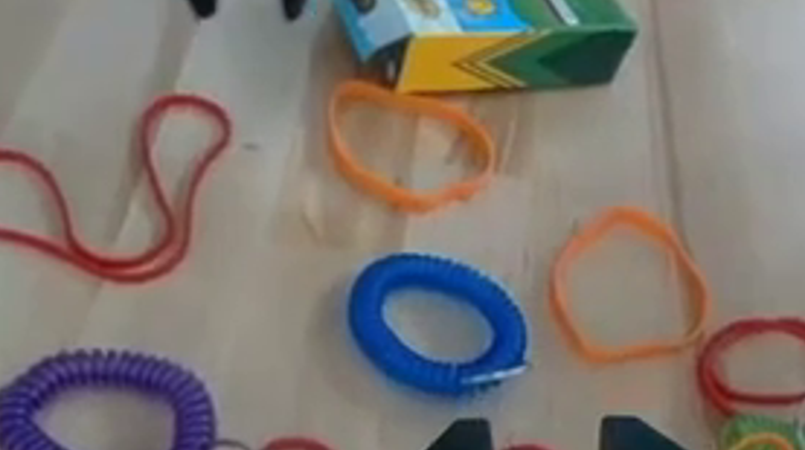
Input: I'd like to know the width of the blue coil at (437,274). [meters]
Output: About 0.052 meters.
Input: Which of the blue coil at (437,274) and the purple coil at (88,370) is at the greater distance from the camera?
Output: The blue coil.
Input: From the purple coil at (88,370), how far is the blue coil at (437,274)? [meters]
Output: About 0.106 meters.
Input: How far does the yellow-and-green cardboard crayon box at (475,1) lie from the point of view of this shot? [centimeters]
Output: About 34.8 centimeters.
